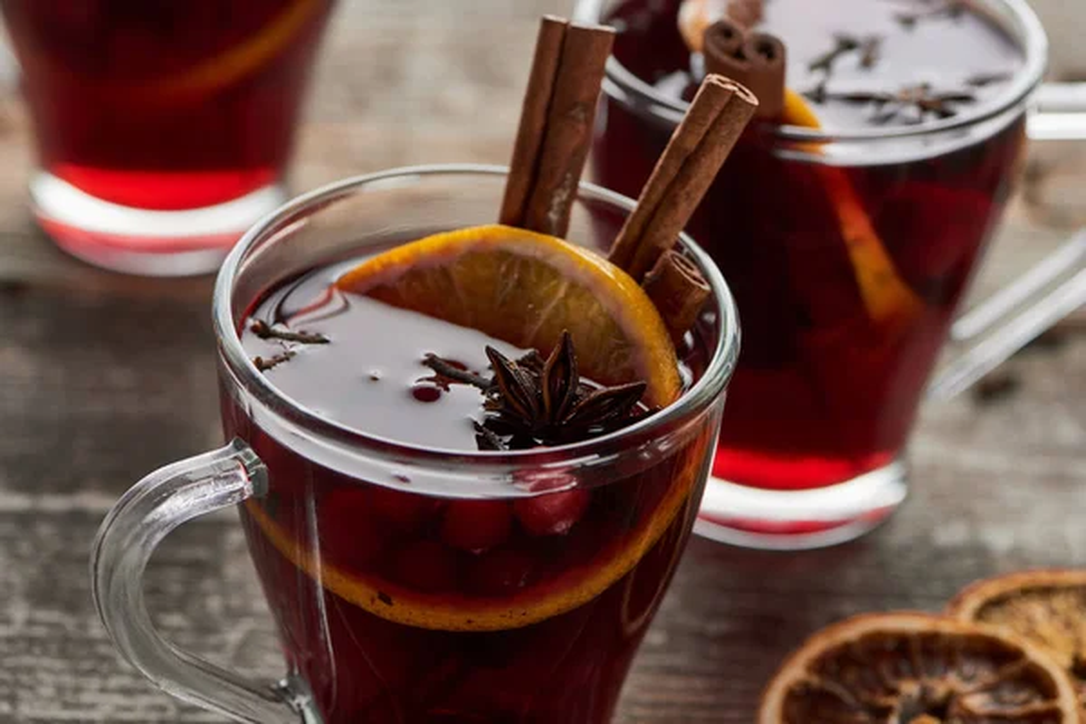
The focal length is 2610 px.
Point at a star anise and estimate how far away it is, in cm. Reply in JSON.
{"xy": [542, 399], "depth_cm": 39.6}
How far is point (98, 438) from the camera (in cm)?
52.7
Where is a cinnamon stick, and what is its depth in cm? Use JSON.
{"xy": [556, 125], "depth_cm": 43.6}
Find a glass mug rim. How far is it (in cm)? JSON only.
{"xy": [437, 457], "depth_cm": 37.9}
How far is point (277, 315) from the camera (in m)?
0.428
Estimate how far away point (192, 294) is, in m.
0.578
